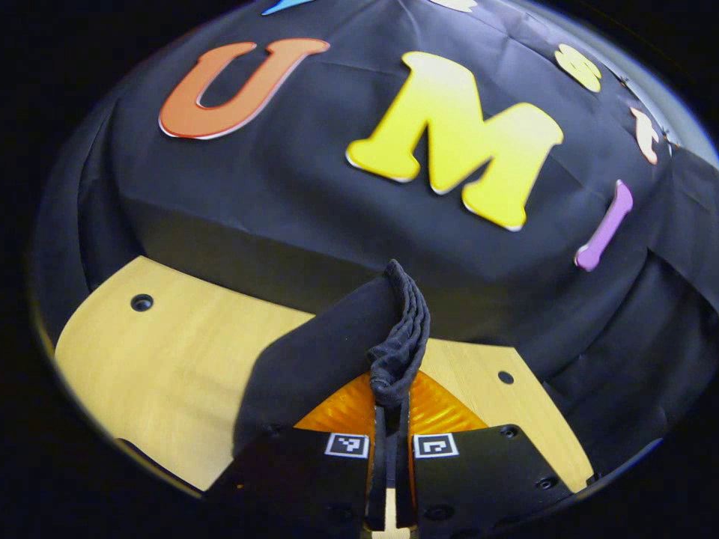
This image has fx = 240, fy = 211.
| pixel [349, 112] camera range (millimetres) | 283 |
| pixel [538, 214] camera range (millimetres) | 353 |
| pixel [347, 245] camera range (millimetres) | 386 |
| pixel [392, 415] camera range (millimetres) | 92 |
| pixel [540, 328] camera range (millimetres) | 460 |
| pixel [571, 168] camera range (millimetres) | 295 |
